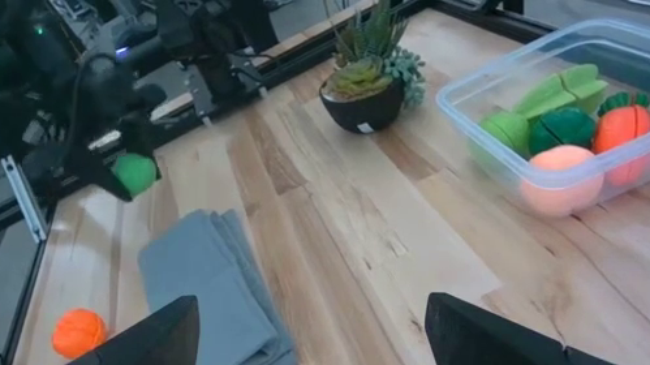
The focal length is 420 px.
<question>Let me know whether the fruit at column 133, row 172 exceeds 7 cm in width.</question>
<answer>nope</answer>
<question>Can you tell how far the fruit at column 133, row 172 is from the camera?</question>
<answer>48.4 cm</answer>
